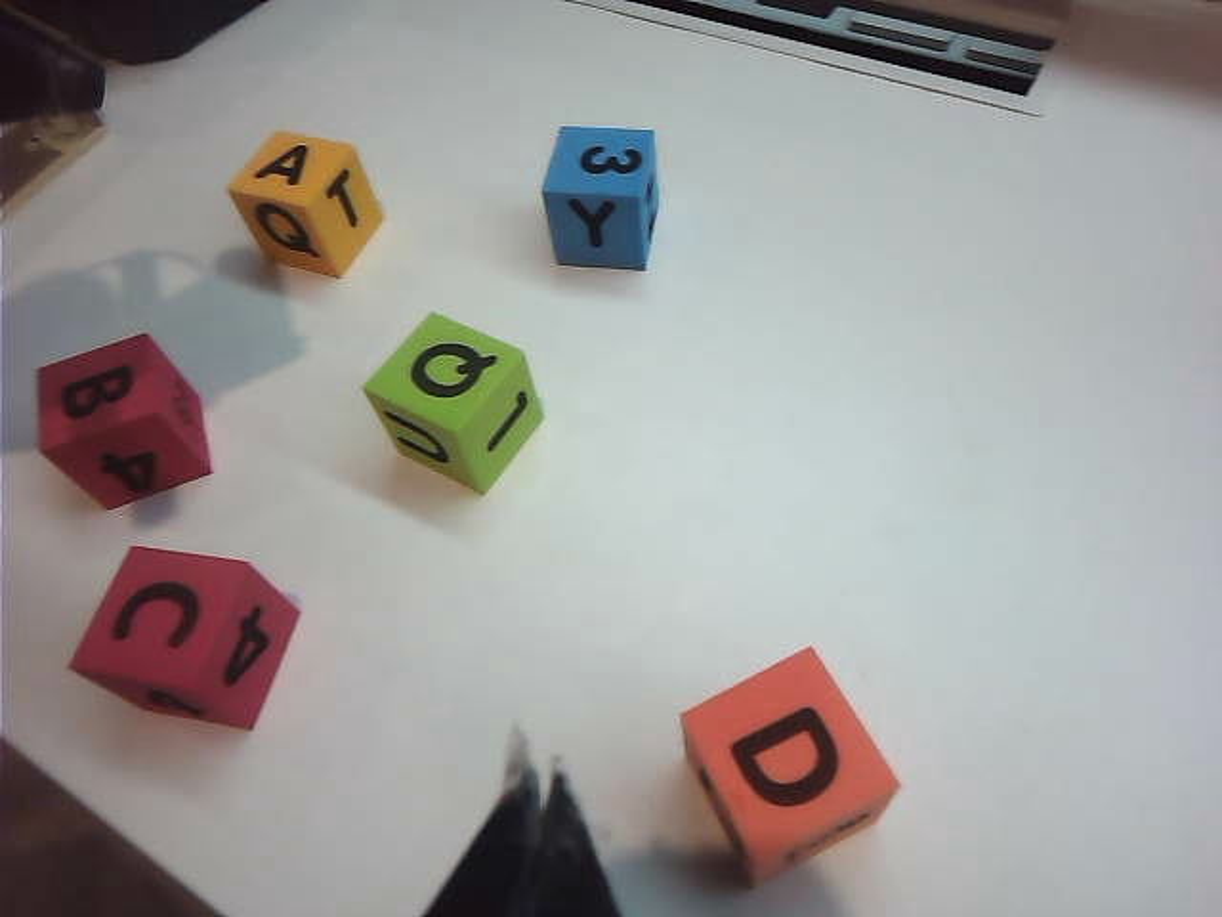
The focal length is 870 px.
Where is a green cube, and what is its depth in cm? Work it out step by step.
Position in the image: (455, 402)
Edge pixels: (396, 351), (520, 448)
Size in the image = sqrt((520 - 396)^2 + (448 - 351)^2) = 157 px
True size ≈ 7.0 cm
Distance = focal length * true size / size in the image = 870 * 7.0 / 157 = 38.8 cm
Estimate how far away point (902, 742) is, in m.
0.32
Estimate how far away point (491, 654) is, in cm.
35.4
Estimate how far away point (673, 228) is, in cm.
48.0
